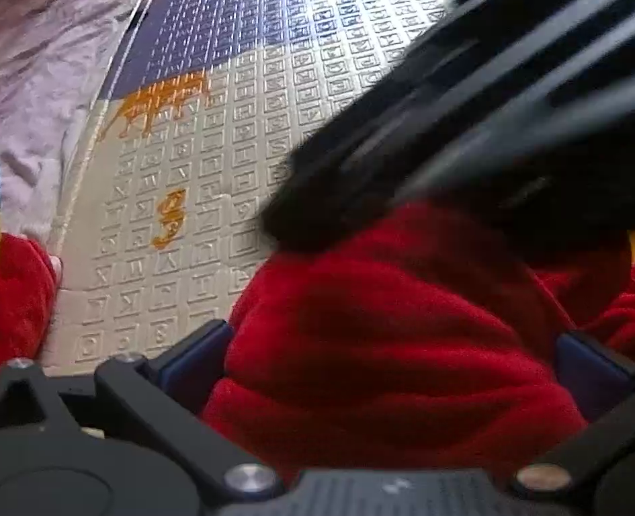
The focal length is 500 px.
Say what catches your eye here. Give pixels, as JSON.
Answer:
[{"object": "fuzzy matt red garment", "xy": [395, 338]}]

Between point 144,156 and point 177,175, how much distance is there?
4.7 centimetres

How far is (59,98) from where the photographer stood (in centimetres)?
51.5

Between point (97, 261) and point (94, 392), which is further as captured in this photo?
point (97, 261)

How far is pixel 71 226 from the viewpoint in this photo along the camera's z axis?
13.52 inches

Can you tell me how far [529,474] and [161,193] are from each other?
12.42 inches

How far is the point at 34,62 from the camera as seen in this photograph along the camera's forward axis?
0.636m

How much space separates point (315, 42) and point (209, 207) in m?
0.193

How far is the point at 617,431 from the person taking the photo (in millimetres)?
66

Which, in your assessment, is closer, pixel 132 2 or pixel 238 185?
pixel 238 185

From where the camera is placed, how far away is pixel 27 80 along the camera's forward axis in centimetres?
60.1

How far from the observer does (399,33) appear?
39.1cm

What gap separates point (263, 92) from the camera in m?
0.380

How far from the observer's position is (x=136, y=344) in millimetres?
263

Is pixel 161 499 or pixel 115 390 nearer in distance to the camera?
pixel 161 499

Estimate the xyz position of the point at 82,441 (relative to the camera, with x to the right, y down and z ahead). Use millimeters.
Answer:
(-38, 29, 70)

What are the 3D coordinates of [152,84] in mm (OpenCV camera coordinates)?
(-160, -159, 436)

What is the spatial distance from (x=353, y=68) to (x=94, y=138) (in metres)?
0.238
